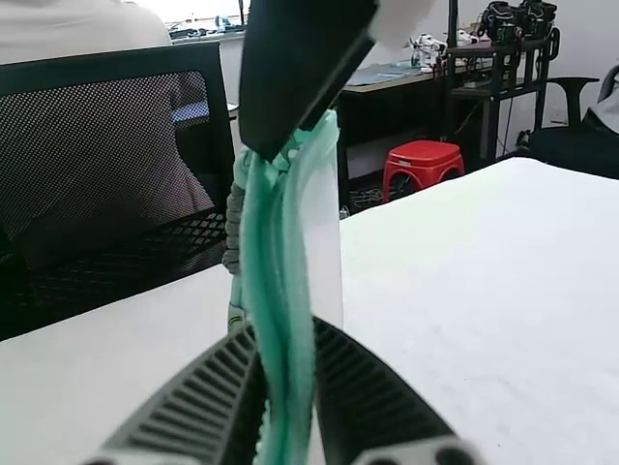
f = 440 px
- sensor-to-spot at pixel 426,146 distance: 2011 millimeters
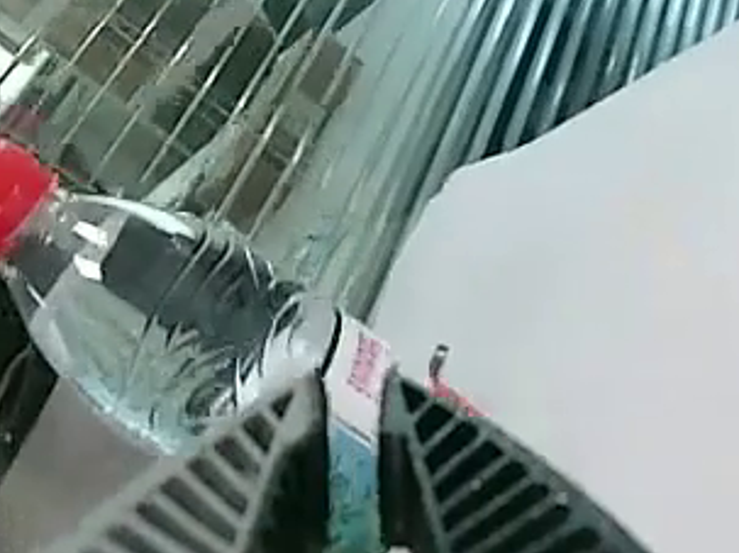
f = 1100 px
- sensor-to-spot at pixel 571,183 distance: 514 millimeters
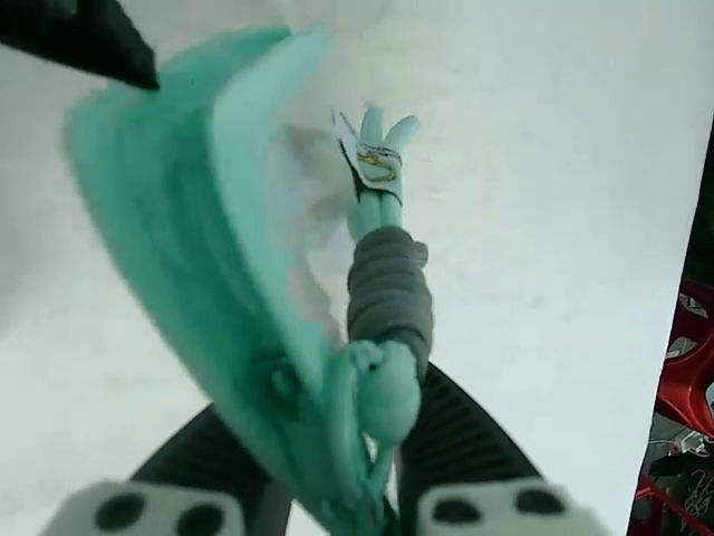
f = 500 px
- sensor-to-spot at pixel 587,475 distance: 463 millimeters
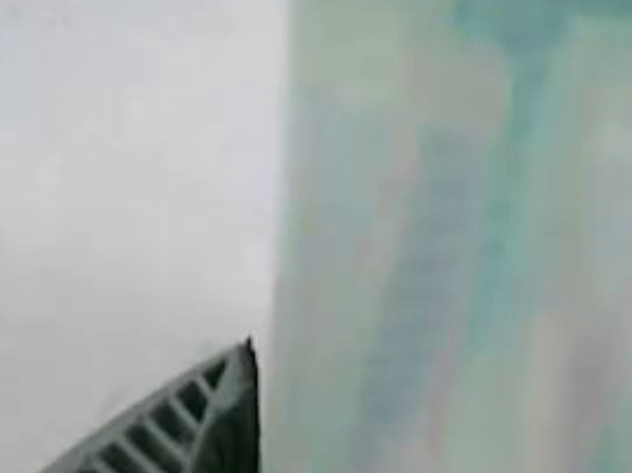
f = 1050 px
- sensor-to-spot at pixel 24,270 distance: 280 millimeters
